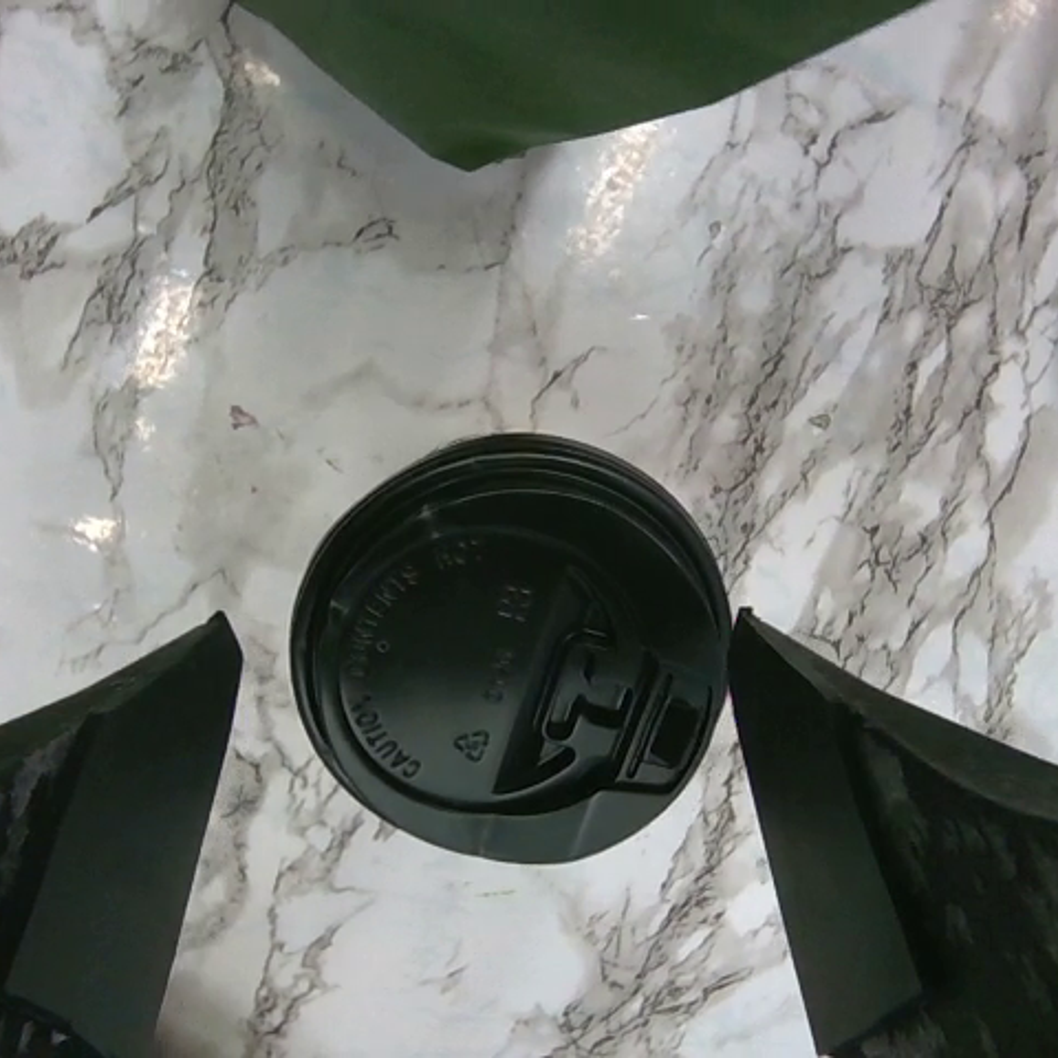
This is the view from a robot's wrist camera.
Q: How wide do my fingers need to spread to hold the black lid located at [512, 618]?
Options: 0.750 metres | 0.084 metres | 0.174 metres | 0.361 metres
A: 0.084 metres
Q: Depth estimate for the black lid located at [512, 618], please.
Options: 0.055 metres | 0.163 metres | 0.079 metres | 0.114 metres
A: 0.163 metres
